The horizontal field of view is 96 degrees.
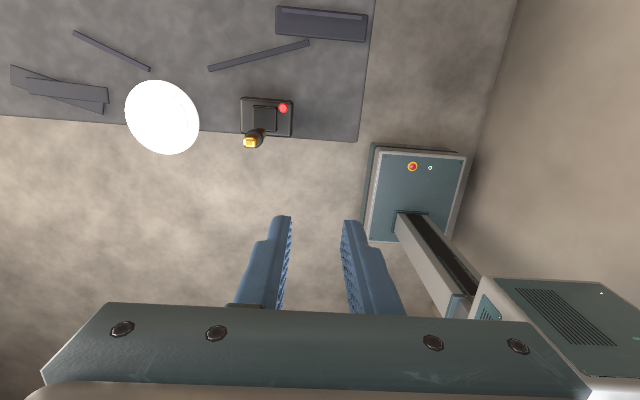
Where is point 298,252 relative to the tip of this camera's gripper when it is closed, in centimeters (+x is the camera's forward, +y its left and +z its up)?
(171.4, 13.8, -32.4)

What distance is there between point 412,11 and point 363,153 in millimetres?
726

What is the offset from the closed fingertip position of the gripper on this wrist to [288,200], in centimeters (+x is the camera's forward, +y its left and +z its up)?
(158.0, 18.9, 1.6)

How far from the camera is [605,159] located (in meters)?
0.930

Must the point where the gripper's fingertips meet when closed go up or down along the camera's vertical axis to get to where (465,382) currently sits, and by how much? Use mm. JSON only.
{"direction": "down", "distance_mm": 19}

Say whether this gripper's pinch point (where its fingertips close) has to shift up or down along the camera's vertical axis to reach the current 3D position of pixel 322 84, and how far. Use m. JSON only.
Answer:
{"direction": "up", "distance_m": 0.316}

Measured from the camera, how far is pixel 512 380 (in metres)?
0.060

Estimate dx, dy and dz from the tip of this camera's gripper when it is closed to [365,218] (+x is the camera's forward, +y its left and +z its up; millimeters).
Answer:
(1426, -254, -84)

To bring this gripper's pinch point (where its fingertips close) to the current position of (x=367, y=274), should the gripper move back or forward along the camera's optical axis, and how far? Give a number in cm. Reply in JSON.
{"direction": "back", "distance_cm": 5.1}

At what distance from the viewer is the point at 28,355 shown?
7.040 ft

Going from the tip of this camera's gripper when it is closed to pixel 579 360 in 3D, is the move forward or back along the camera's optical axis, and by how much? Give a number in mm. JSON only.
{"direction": "forward", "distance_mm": 287}

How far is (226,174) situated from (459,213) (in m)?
1.435

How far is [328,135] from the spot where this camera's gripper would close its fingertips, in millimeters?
654

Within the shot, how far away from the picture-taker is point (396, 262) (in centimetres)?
192.3

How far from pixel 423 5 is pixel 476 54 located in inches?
14.54

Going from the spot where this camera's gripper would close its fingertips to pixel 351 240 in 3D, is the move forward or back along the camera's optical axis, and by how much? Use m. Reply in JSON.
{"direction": "back", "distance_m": 0.025}

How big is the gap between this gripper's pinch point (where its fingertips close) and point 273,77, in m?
0.666

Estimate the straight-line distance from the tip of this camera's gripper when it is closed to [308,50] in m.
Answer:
0.671

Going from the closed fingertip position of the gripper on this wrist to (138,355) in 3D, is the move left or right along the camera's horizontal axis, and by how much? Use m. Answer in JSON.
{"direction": "left", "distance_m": 0.035}

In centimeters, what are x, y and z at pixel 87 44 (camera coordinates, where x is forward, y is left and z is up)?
(69.3, 56.1, 37.5)
